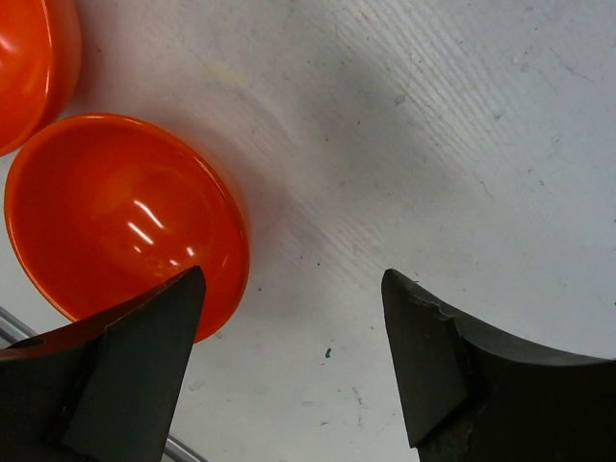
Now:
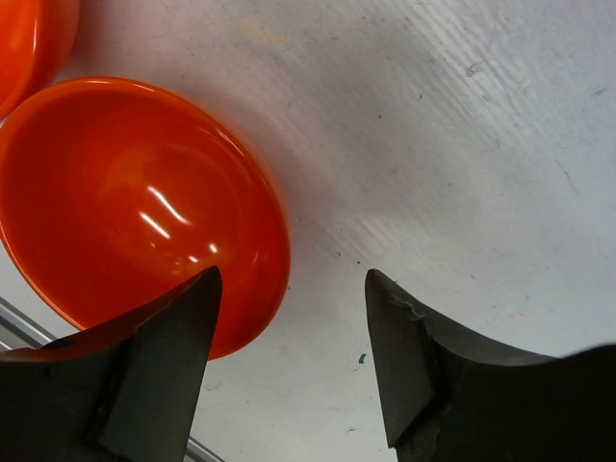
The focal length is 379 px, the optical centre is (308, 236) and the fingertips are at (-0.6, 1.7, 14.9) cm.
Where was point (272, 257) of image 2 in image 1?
[236, 261]
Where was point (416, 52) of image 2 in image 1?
[351, 88]
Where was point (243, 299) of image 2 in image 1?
[213, 299]
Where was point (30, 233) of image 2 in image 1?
[35, 242]
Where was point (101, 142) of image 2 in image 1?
[96, 165]
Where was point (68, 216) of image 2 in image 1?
[67, 226]
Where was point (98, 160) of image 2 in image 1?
[93, 179]
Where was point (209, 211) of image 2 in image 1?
[186, 220]
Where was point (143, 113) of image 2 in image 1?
[131, 141]
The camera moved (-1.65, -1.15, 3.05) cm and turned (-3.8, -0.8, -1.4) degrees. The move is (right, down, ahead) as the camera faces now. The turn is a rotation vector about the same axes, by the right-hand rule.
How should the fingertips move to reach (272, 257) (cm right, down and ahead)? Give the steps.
In image 1: (236, 261)
Lens distortion: small
With the camera's turn undone = (236, 261) rotated by (3.8, 0.8, 1.4) degrees = (241, 234)
Parallax in x = 241 − 272 = -31 px
Pixels from centre = 241 − 308 = -67 px
Depth = (focal length × move right − pixels from centre × move ahead) ÷ parallax = (379 × (-1.65) − (-67) × 3.05) ÷ (-31) = (-625.35 − (-204.35)) ÷ (-31) = -421 ÷ (-31) = 13.6 cm
Right of the camera = (x − centre x) × depth ÷ focal length = (272 − 308) × 13.6 ÷ 379 = -1.3 cm
Down from the camera = (y − centre y) × depth ÷ focal length = (257 − 236) × 13.6 ÷ 379 = 0.8 cm
Offset = (right, down, depth) − fingertips = (-1.3, 0.8, 13.6) − (-0.6, 1.7, 14.9) = (-0.7, -0.9, -1.3) cm
Would closing now pinch that exact spot? maybe
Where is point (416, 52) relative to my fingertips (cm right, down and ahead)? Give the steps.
In image 1: (351, 88)
Lens distortion: small
With the camera's turn undone = (351, 88) rotated by (3.8, 0.8, 1.4) degrees = (362, 59)
Parallax in x = 362 − 416 = -54 px
Pixels from centre = 362 − 308 = 54 px
Depth = (focal length × move right − pixels from centre × move ahead) ÷ parallax = (379 × (-1.65) − 54 × 3.05) ÷ (-54) = (-625.35 − 164.7) ÷ (-54) = -790.05 ÷ (-54) = 14.6 cm
Right of the camera = (x − centre x) × depth ÷ focal length = (416 − 308) × 14.6 ÷ 379 = 4.2 cm
Down from the camera = (y − centre y) × depth ÷ focal length = (52 − 236) × 14.6 ÷ 379 = -7.1 cm
Offset = (right, down, depth) − fingertips = (4.2, -7.1, 14.6) − (-0.6, 1.7, 14.9) = (4.8, -8.8, -0.3) cm
Would closing now pinch that exact spot? no
